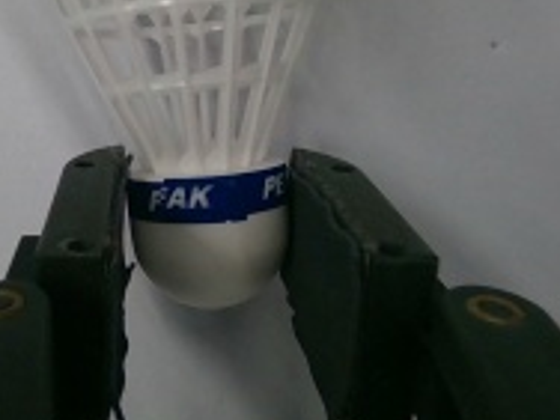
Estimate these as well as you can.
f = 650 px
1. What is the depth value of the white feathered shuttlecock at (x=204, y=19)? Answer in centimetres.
approximately 7.4 cm
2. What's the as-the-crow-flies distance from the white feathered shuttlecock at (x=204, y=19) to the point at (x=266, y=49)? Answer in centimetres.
approximately 0.8 cm
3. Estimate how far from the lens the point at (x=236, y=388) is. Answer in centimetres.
approximately 11.6 cm
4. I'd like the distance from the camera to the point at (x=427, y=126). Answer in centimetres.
approximately 11.9 cm
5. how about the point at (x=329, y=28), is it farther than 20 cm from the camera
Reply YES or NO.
NO
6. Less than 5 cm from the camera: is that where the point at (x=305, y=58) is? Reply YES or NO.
NO
